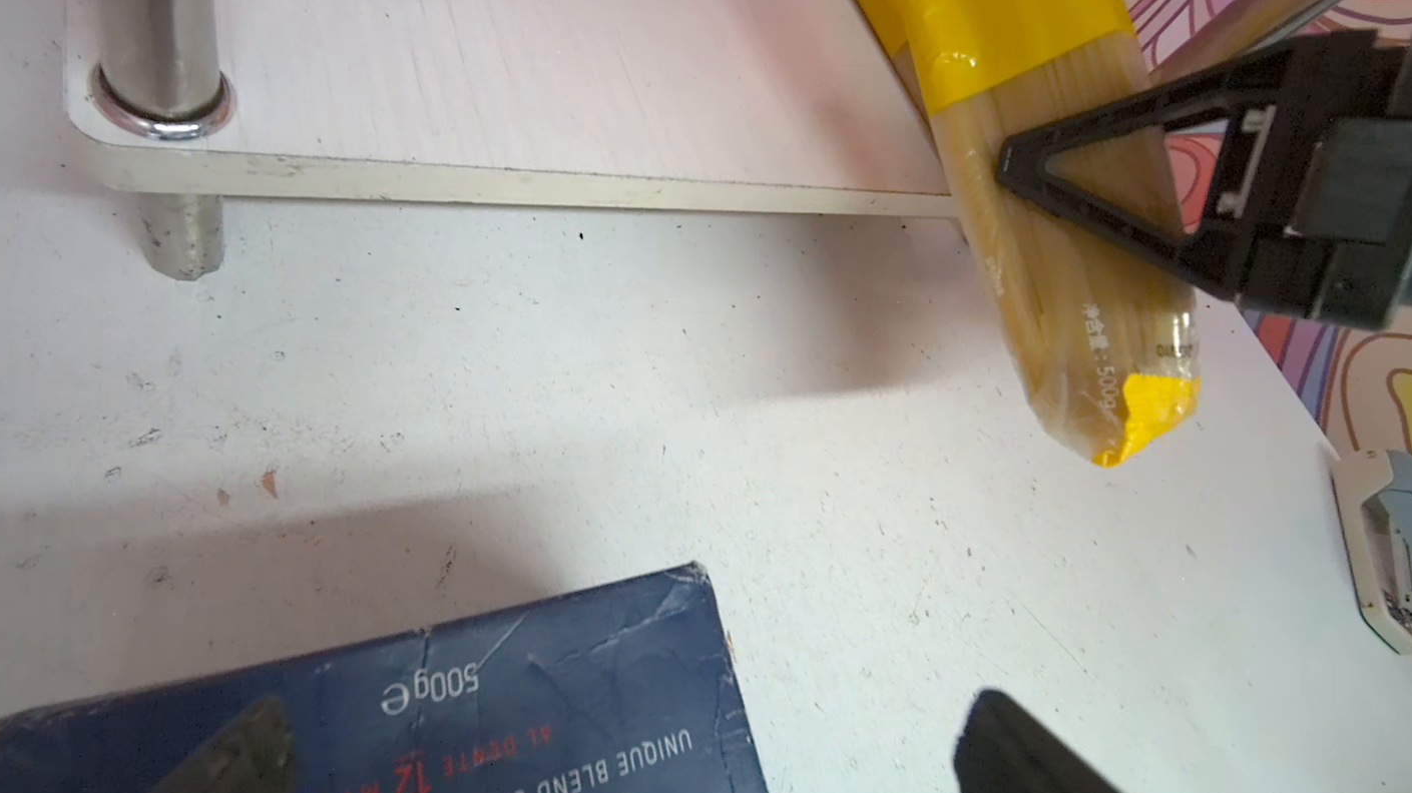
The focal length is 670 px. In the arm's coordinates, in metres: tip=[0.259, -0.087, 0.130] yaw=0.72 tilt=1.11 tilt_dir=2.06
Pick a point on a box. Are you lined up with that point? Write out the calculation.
Box: pixel (366, 774)
Going straight down, the gripper lands at: (509, 772)
Gap right in the image ≈ -0.027 m
Gap up in the image ≈ 0.000 m
Image right, in the arm's axes = (cos(yaw), sin(yaw)) = (cos(0.72), sin(0.72)) = (0.752, 0.659)
Image up, in the arm's axes = (-sin(yaw), cos(yaw)) = (-0.659, 0.752)
Move = gap right × image right + gap up × image up = -0.027 × (0.752, 0.659) + 0.000 × (-0.659, 0.752) = (-0.020, -0.018) m
Target = tip + move = (0.259, -0.087) + (-0.020, -0.018) = (0.239, -0.105) m
Length of the move = √((-0.020)² + (-0.018)²) = 0.027 m
Lined up (within 0.02 m)? 0.027 ≥ 0.02, so no
